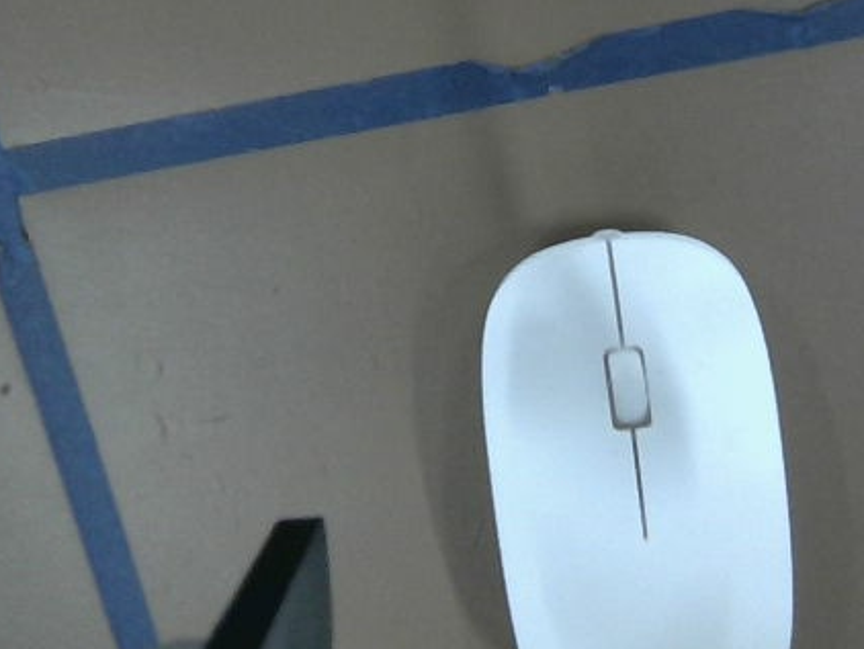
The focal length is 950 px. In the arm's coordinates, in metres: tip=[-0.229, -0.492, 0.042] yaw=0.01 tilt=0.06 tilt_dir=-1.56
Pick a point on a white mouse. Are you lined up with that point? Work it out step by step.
White mouse: pixel (629, 400)
Going straight down, the gripper lands at: (601, 466)
Gap right in the image ≈ 0.005 m
Gap up in the image ≈ 0.013 m
Image right, in the arm's axes = (cos(yaw), sin(yaw)) = (cos(0.01), sin(0.01)) = (1.000, 0.010)
Image up, in the arm's axes = (-sin(yaw), cos(yaw)) = (-0.010, 1.000)
Move = gap right × image right + gap up × image up = 0.005 × (1.000, 0.010) + 0.013 × (-0.010, 1.000) = (0.005, 0.013) m
Goal = tip + move = (-0.229, -0.492) + (0.005, 0.013) = (-0.224, -0.479) m
Distance to move = √(0.005² + 0.013²) = 0.014 m
Lined up (within 0.02 m)? 0.014 < 0.02, so yes
